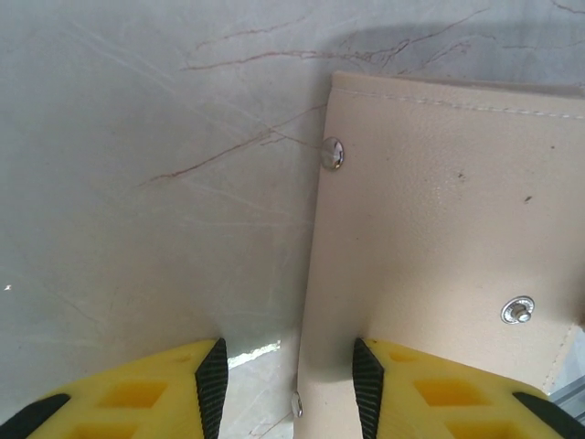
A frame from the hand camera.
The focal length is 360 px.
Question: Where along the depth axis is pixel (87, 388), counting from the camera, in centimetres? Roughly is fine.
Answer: 6 centimetres.

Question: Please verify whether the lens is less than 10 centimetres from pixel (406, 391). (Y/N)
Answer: Y.

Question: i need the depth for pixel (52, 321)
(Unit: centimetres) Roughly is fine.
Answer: 7 centimetres.

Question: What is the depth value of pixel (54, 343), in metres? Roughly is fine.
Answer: 0.07 metres.

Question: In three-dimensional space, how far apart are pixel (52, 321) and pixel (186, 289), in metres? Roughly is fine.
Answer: 0.03 metres.

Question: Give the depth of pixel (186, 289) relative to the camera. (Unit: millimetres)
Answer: 82 millimetres.

